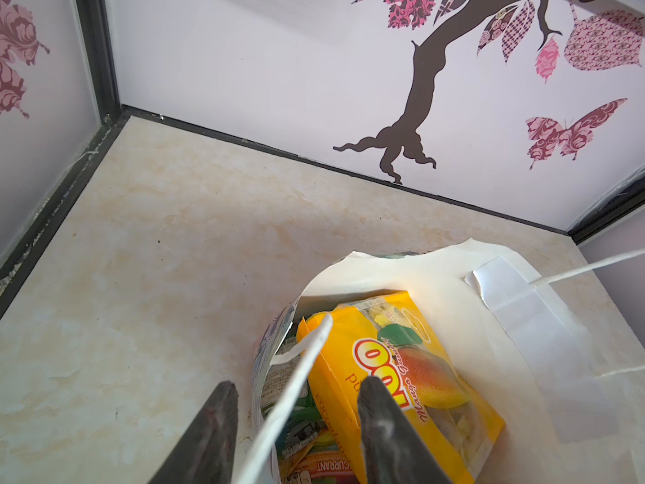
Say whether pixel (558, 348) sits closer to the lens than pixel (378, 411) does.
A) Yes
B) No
B
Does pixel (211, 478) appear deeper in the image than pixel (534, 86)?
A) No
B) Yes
A
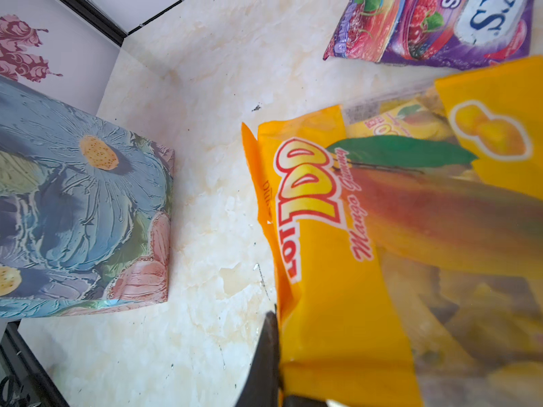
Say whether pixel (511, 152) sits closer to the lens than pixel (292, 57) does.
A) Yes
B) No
A
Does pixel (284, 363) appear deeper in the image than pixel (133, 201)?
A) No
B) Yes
A
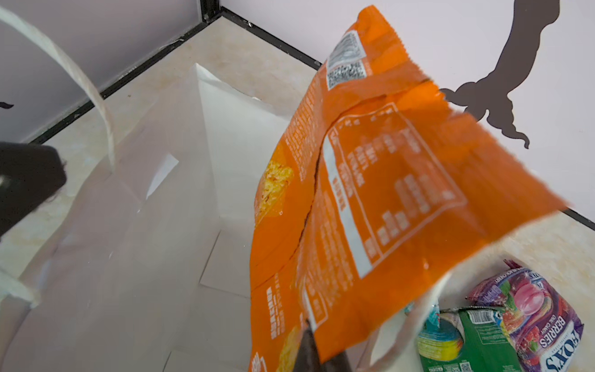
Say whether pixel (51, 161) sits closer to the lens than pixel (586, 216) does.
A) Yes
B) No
A
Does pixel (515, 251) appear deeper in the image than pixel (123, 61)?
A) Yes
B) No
B
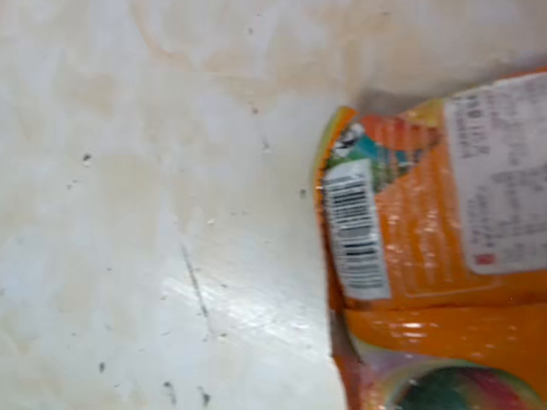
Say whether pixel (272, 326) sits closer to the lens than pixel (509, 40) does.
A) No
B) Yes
A
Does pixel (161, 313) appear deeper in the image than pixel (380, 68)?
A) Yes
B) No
A
